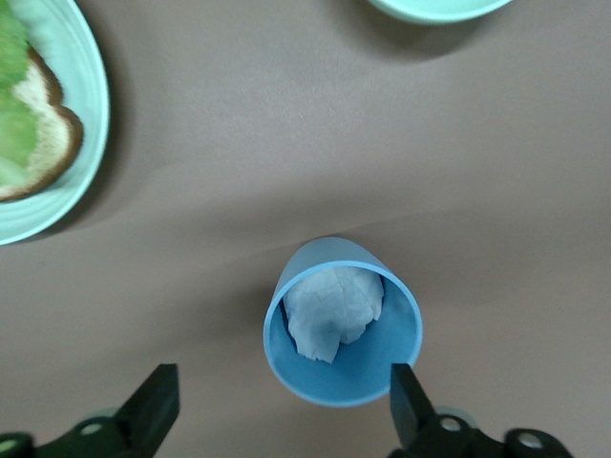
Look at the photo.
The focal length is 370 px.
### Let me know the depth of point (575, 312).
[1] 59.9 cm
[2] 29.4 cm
[2] 29.4 cm

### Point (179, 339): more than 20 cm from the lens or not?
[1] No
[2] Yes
[2] Yes

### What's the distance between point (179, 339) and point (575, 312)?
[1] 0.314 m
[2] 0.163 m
[1] 0.314 m

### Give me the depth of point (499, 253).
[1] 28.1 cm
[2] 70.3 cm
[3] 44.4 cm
[1] 28.1 cm

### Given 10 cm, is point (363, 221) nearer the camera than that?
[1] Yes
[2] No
[2] No

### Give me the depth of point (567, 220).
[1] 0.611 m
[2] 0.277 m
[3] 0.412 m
[2] 0.277 m

